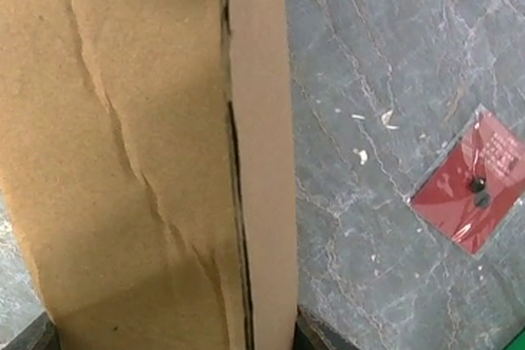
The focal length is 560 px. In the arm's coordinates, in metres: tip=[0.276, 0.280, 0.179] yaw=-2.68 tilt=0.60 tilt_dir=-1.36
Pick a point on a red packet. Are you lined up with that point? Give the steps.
Red packet: at (489, 167)
Where the gripper would land if it went straight down: (181, 316)
Gap right in the picture: about 0.212 m
Gap up in the picture: about 0.008 m
Picture right, in the arm's axes = (cos(yaw), sin(yaw)) = (cos(-2.68), sin(-2.68)) = (-0.895, -0.445)
Picture up, in the arm's axes = (-sin(yaw), cos(yaw)) = (0.445, -0.895)
Move = gap right * picture right + gap up * picture up = 0.212 * (-0.895, -0.445) + 0.008 * (0.445, -0.895) = (-0.186, -0.101) m
Goal = tip + move = (0.276, 0.280) + (-0.186, -0.101) = (0.090, 0.179) m
Distance to move = sqrt((-0.186)^2 + (-0.101)^2) = 0.212 m
Lined up (within 0.02 m)? 0.212 >= 0.02, so no
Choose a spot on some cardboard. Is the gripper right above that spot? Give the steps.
Cardboard: at (121, 38)
Where the gripper would land if it went straight down: (181, 316)
Gap right in the picture: about -0.015 m
Gap up in the picture: about 0.068 m
Picture right, in the arm's axes = (cos(yaw), sin(yaw)) = (cos(-2.68), sin(-2.68)) = (-0.895, -0.445)
Picture up, in the arm's axes = (-sin(yaw), cos(yaw)) = (0.445, -0.895)
Move = gap right * picture right + gap up * picture up = -0.015 * (-0.895, -0.445) + 0.068 * (0.445, -0.895) = (0.044, -0.054) m
Goal = tip + move = (0.276, 0.280) + (0.044, -0.054) = (0.320, 0.226) m
Distance to move = sqrt(0.044^2 + (-0.054)^2) = 0.070 m
Lined up (within 0.02 m)? 0.070 >= 0.02, so no
